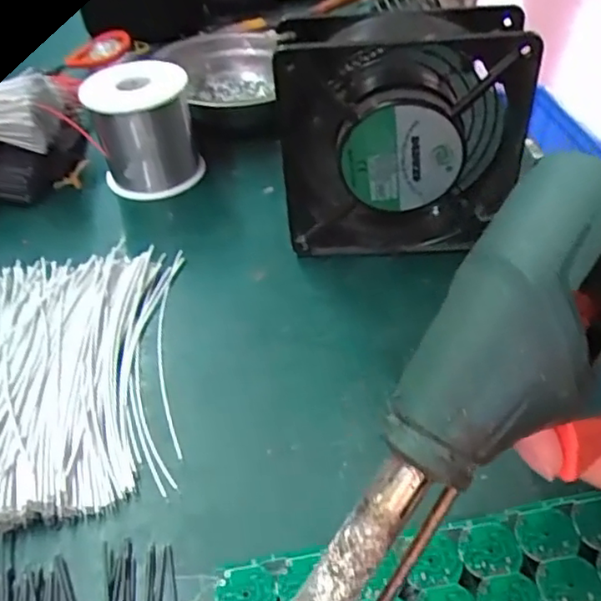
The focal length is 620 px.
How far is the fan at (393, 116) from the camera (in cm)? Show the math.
Edge pixels: (273, 78), (538, 78)
Physical span ≈ 13.9 cm
Span in pixels = 538 - 273 = 265 px
Depth = focal length · physical span / span in pixels = 620 · 13.9 / 265 = 32.5 cm
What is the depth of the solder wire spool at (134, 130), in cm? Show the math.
Edge pixels: (128, 61), (156, 200)
Physical span ≈ 9.3 cm
Span in pixels = √((156 - 128)² + (200 - 61)²) = 142 px
Depth = focal length · physical span / span in pixels = 620 · 9.3 / 142 = 40.6 cm
